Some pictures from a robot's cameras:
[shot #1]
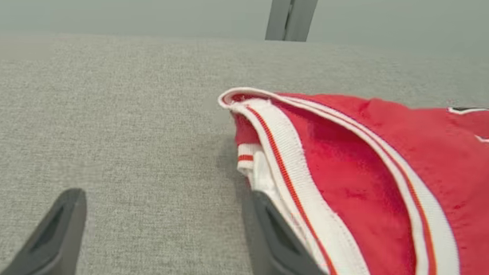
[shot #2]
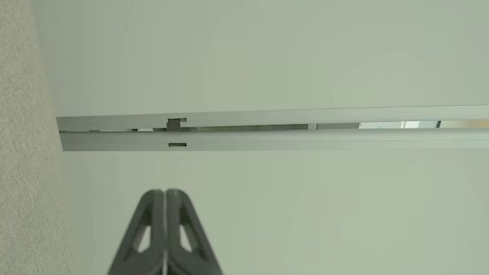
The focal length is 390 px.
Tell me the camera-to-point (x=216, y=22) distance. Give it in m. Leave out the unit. 0.662
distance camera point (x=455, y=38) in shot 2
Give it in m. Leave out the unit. 0.728
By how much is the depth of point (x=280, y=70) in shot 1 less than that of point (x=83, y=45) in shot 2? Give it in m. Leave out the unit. 0.297
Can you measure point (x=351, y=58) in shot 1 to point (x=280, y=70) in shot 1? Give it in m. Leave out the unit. 0.078
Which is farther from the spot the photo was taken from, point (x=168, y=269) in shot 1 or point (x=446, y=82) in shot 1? point (x=446, y=82) in shot 1
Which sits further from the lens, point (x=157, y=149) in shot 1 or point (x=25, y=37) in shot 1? point (x=25, y=37) in shot 1
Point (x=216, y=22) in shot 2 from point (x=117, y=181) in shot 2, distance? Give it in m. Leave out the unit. 0.362
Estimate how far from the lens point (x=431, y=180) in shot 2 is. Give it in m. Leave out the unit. 0.846
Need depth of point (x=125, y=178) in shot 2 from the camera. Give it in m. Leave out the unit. 0.766
